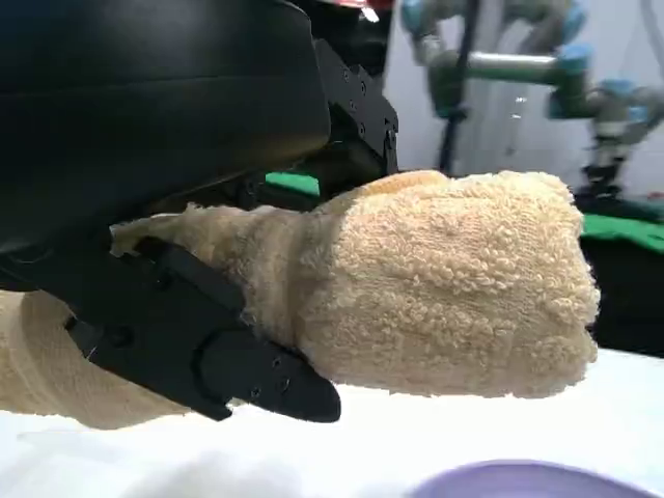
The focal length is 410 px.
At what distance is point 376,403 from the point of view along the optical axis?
0.308m

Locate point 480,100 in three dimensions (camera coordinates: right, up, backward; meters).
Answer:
(0.573, 0.605, -1.627)

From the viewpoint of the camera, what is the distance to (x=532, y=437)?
282 millimetres

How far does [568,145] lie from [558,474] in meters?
1.644

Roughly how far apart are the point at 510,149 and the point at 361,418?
5.245ft

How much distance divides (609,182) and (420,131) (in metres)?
0.791

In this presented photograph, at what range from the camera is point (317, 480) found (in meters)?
0.226

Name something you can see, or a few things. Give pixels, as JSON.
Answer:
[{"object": "towel", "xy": [446, 285]}]

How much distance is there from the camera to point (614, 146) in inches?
41.30

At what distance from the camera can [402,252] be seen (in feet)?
0.322

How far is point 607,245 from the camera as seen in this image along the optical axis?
2.174ft

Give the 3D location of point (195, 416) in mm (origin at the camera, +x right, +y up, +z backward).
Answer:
(-94, -111, -271)

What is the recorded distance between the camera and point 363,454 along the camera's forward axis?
0.250 metres

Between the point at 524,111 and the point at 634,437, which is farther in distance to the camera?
the point at 524,111

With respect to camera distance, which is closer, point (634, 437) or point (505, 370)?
point (505, 370)

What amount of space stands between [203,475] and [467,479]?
0.462 feet

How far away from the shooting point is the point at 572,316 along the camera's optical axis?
9.2 cm
